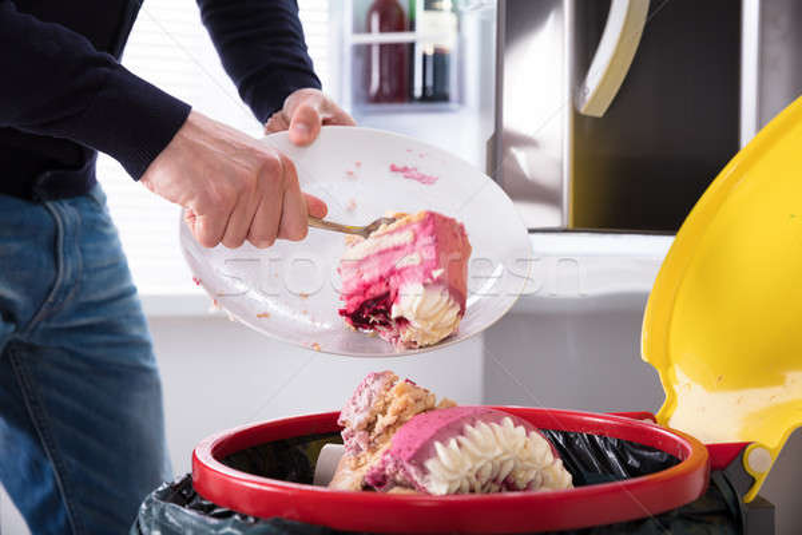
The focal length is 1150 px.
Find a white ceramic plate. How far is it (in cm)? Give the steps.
Pixel: (360, 199)
Edge pixels: (197, 280), (512, 205)
Size in pixels = sqrt((512 - 197)^2 + (280 - 205)^2) = 324 px
Real size ≈ 26.3 cm
Depth = focal length * real size / size in pixels = 1150 * 26.3 / 324 = 93.3 cm
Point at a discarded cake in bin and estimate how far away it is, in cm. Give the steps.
Pixel: (439, 444)
Edge pixels: (340, 423), (570, 474)
Size in pixels = sqrt((570 - 340)^2 + (474 - 423)^2) = 236 px
Real size ≈ 15.5 cm
Depth = focal length * real size / size in pixels = 1150 * 15.5 / 236 = 75.5 cm
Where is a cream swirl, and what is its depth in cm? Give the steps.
Pixel: (495, 462)
Edge pixels: (424, 463), (560, 460)
Size in pixels = sqrt((560 - 424)^2 + (463 - 460)^2) = 136 px
Real size ≈ 8.9 cm
Depth = focal length * real size / size in pixels = 1150 * 8.9 / 136 = 75.3 cm
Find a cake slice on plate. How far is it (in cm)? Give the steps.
Pixel: (408, 280)
Edge pixels: (358, 329), (460, 224)
Size in pixels = sqrt((460 - 358)^2 + (329 - 224)^2) = 146 px
Real size ≈ 10.8 cm
Depth = focal length * real size / size in pixels = 1150 * 10.8 / 146 = 85.1 cm
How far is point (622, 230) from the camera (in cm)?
114.3
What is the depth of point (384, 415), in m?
0.813
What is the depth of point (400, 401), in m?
0.801
